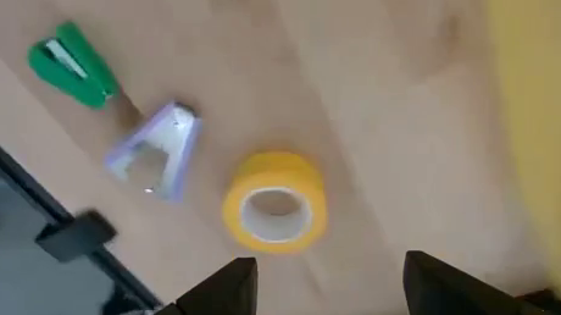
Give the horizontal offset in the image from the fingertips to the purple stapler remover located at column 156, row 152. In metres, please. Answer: Left by 0.088 m.
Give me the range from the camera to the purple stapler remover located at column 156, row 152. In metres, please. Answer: 0.223 m.
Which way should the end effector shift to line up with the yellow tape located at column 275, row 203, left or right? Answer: Left.
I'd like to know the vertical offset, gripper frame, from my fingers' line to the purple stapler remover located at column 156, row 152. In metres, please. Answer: Up by 0.003 m.
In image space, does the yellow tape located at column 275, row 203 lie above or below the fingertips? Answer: Above.
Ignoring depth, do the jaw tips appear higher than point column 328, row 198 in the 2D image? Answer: No.
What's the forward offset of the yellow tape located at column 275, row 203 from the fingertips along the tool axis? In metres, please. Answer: 0.145 m.
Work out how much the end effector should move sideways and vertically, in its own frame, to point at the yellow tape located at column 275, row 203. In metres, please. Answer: Left by 0.022 m; down by 0.037 m.
